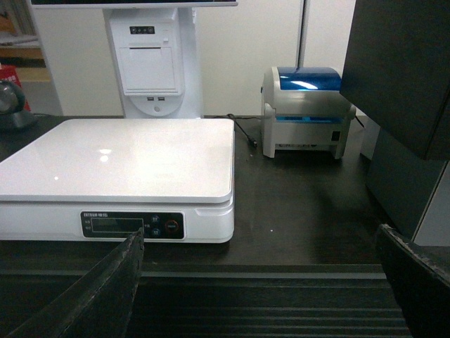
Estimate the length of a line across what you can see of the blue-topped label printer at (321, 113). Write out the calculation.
Actual size: about 18.5 cm
Edges: (262, 112), (355, 114)
Apparent size = sqrt((355 - 262)^2 + (114 - 112)^2) = 93 px
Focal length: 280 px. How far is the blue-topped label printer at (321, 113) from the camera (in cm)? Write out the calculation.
Depth = focal length * actual size / apparent size = 280 * 18.5 / 93 = 55.7 cm
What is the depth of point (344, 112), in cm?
55.8
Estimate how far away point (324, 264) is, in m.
0.36
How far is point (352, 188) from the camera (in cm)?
51.7
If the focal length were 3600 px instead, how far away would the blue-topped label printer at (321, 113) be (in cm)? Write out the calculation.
Depth = focal length * actual size / apparent size = 3600 * 18.5 / 93 = 716.1 cm
